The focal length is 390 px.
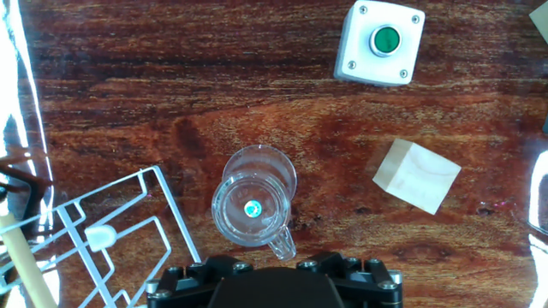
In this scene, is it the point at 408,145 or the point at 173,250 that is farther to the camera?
the point at 173,250

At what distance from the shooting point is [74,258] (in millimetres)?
501

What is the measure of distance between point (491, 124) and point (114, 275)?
509mm

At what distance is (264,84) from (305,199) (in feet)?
0.497

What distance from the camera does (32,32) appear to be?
0.463m

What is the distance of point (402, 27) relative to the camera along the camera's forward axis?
15.07 inches

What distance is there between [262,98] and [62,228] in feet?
0.996

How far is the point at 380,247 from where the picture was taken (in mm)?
492

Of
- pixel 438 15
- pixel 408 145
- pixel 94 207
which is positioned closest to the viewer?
pixel 408 145

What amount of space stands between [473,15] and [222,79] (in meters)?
0.303

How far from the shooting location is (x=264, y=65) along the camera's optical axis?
46.3cm

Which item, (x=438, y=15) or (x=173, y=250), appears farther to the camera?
(x=173, y=250)

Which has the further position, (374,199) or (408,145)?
(374,199)

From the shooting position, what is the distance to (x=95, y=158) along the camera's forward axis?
0.483 meters

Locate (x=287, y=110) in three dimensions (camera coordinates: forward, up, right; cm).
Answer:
(47.1, 6.0, 1.2)

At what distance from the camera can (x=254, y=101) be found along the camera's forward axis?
18.48 inches

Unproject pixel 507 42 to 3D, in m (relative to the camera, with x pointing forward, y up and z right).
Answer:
(0.454, 0.138, 0.269)

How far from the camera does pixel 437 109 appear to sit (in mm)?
467

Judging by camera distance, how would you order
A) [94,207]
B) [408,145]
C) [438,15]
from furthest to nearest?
[94,207] → [438,15] → [408,145]

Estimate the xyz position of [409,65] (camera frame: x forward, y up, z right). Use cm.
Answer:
(38.8, 9.4, 13.2)

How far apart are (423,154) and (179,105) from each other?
288 mm

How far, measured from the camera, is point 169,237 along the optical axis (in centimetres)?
49.4

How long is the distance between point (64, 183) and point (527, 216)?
1.902ft
